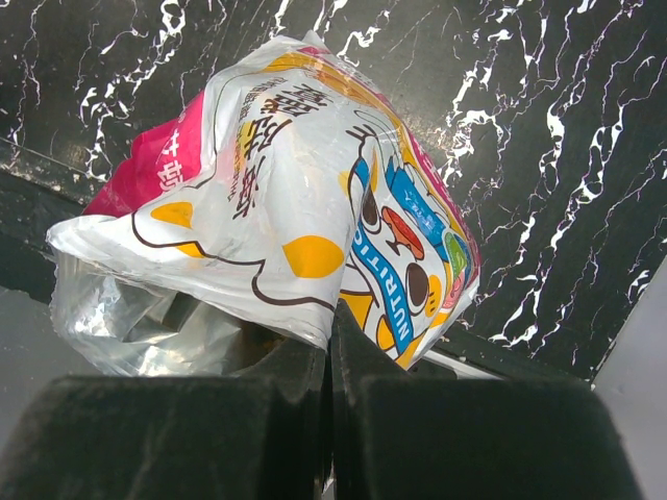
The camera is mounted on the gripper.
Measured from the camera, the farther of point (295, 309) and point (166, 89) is point (166, 89).
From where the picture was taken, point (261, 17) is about 38.6 centimeters away.
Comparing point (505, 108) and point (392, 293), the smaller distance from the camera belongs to point (392, 293).
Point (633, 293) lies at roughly 44.8 centimeters from the camera.
